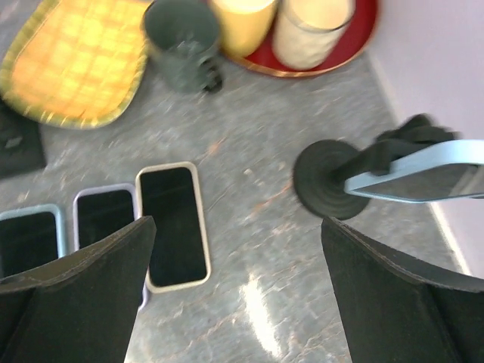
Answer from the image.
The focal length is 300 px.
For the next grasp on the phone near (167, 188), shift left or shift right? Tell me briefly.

I'm going with left.

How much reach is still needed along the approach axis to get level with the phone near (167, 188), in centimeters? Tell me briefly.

About 15.4 centimetres, forward only.

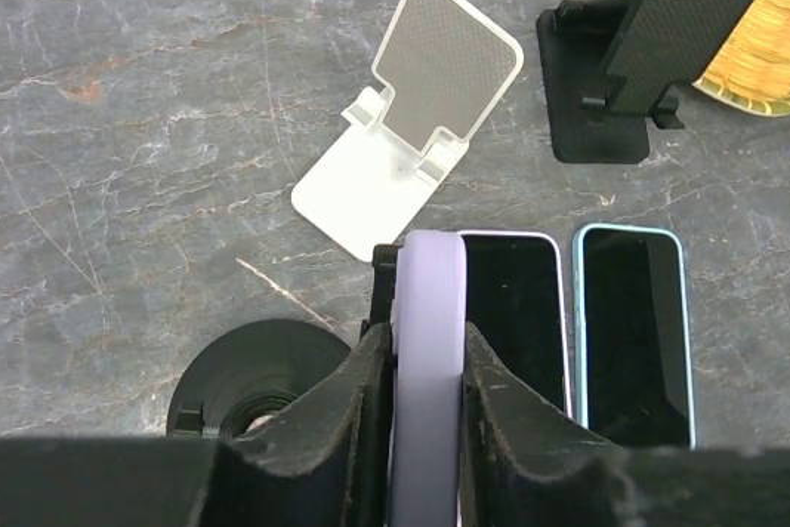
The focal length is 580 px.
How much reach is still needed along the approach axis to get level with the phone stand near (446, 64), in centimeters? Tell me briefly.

About 17.5 centimetres, forward only.

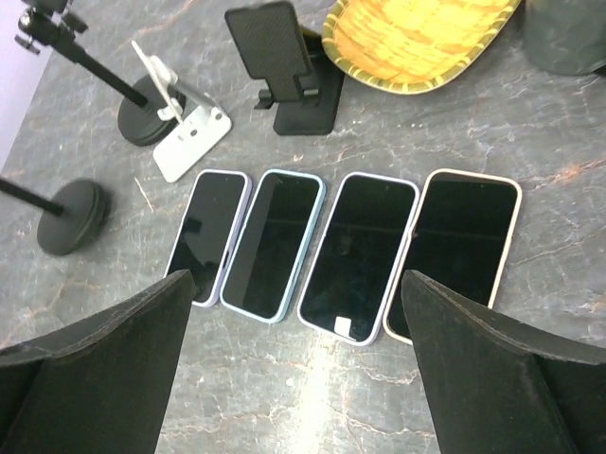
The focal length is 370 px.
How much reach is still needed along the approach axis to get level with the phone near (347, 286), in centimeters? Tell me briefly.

About 9.1 centimetres, forward only.

